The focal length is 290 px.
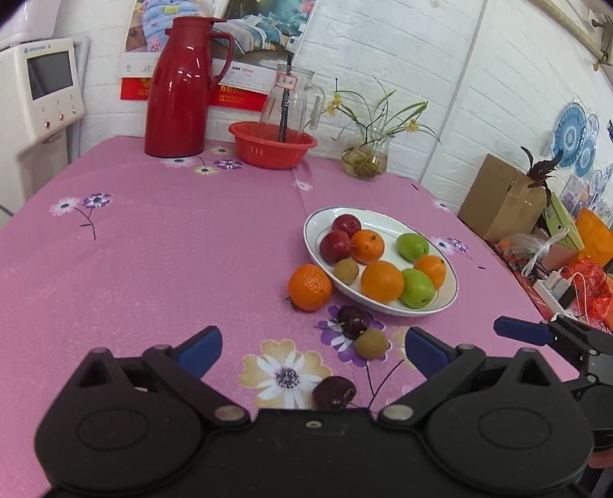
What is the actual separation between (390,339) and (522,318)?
271mm

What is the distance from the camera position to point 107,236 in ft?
0.872

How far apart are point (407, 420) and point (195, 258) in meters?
0.273

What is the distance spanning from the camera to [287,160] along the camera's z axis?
20.62 inches

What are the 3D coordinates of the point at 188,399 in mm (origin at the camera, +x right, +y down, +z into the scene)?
(-32, 35, 62)

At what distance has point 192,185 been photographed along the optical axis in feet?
1.334

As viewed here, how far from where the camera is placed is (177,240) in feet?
0.971

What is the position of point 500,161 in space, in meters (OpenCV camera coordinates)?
(0.573, -0.309, 0.702)

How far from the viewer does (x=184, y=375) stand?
7.2 centimetres

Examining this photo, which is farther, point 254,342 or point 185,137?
point 185,137

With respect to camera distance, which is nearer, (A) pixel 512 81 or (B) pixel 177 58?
(B) pixel 177 58

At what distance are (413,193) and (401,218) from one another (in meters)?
0.192

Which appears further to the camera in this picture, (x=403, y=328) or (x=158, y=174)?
(x=158, y=174)

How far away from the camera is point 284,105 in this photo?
0.490 m

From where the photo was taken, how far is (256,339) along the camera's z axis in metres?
0.227

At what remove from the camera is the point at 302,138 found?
58.0cm

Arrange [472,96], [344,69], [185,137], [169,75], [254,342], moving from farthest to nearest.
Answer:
[472,96], [344,69], [185,137], [169,75], [254,342]

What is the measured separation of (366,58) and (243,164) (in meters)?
0.388

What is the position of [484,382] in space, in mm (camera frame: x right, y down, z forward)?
(55, 39, 75)

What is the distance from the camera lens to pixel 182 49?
1.233 ft

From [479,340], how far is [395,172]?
575 millimetres

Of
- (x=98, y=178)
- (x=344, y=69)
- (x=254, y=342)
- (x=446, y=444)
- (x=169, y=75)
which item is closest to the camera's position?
(x=446, y=444)

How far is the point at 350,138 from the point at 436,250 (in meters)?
0.423
